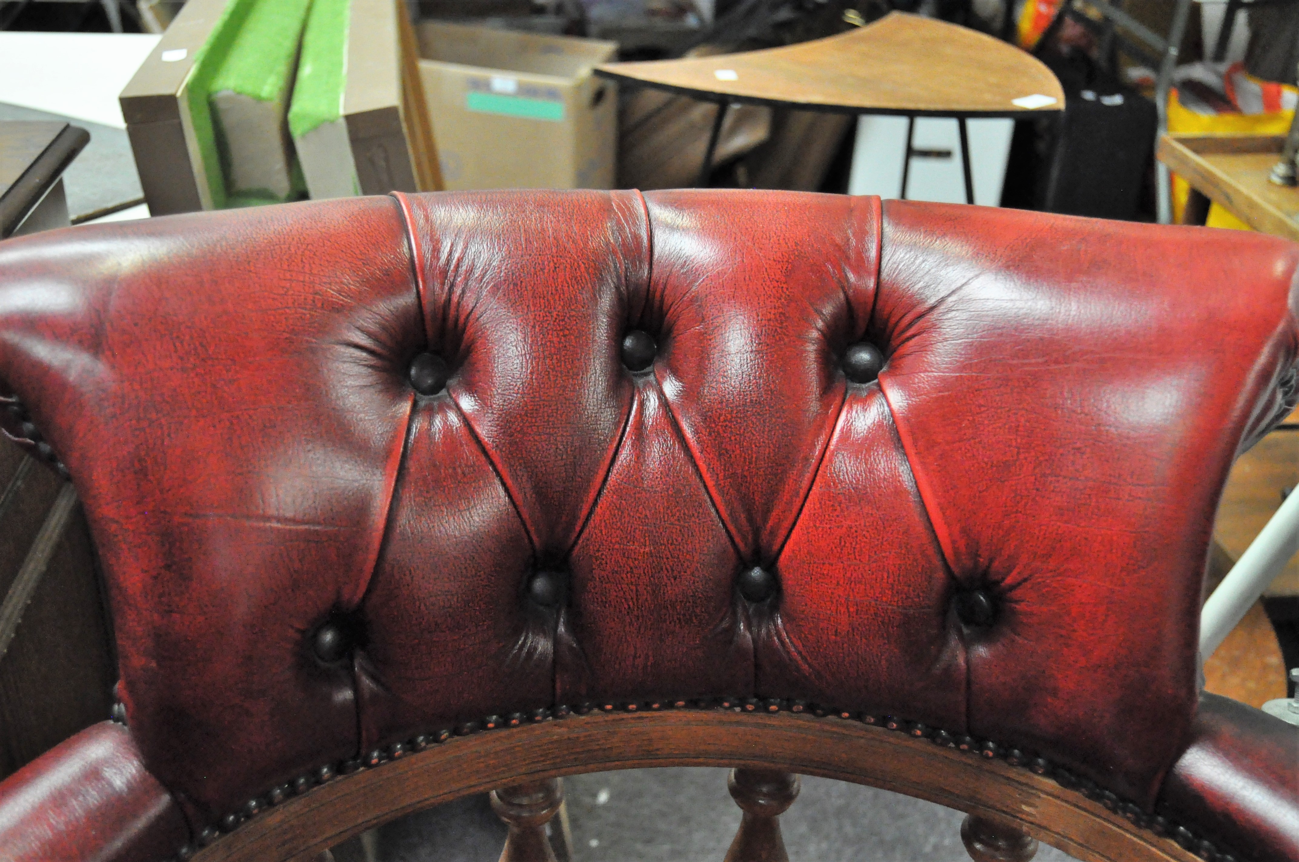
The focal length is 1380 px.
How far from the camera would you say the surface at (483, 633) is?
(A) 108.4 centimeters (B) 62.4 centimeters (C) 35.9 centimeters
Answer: A
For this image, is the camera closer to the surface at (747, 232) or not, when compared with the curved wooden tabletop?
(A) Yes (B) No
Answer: A
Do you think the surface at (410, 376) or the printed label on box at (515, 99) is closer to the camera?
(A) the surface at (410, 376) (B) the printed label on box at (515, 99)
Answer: A
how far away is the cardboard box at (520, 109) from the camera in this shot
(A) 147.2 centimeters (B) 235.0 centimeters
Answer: B
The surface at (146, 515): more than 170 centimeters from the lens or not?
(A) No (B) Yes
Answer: A
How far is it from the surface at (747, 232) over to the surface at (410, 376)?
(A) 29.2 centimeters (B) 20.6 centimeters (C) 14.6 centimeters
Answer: A
